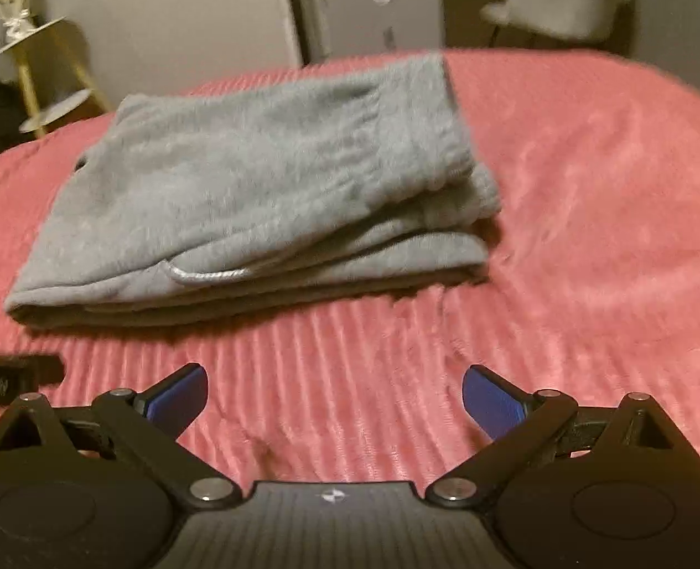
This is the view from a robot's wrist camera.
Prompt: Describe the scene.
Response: A folded grey garment with a pale drawstring lies on a coral-red, ribbed cover. The black gripper's two open fingers, with blue pads, are in the foreground. Blurry furniture, including a small stand with white tiers, is visible in the background.

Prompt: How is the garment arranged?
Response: It is folded and lying flat.

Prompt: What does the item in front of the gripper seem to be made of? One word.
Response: Fabric

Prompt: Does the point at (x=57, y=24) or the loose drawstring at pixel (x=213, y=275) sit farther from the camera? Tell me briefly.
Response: Probably the point at (x=57, y=24).

